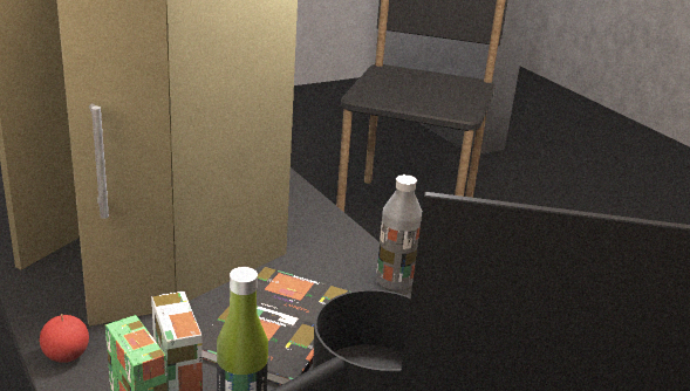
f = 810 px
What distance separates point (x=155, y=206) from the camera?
1.102 metres.
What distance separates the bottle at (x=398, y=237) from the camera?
1.246 metres.
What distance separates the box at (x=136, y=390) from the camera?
0.827 metres.
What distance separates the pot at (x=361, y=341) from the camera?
1.150 metres.
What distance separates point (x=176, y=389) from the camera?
0.896 metres.
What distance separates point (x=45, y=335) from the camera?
1.045 metres.
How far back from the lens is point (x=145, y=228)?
1.111 metres.
